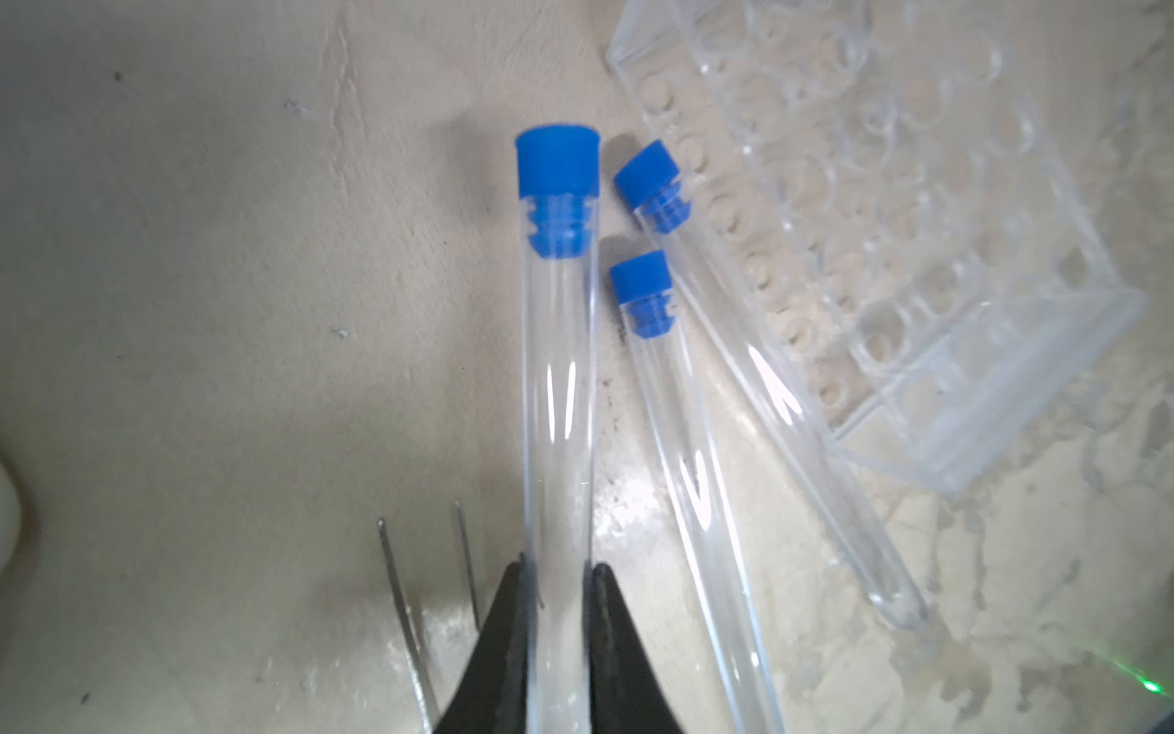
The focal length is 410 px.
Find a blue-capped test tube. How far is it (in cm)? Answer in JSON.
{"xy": [642, 281], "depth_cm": 10.8}
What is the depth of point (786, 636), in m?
0.133
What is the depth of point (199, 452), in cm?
10.3
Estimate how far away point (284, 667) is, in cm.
10.7
